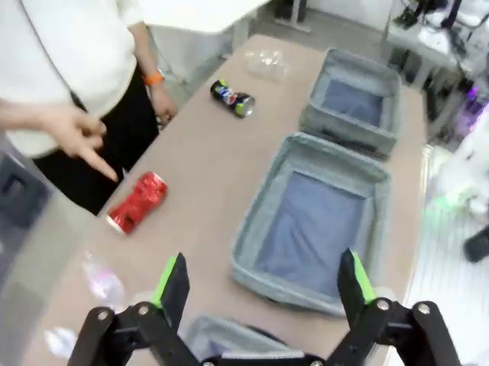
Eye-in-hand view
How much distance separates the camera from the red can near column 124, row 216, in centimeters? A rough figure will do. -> 46 cm.
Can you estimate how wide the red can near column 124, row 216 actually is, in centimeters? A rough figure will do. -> 5 cm.
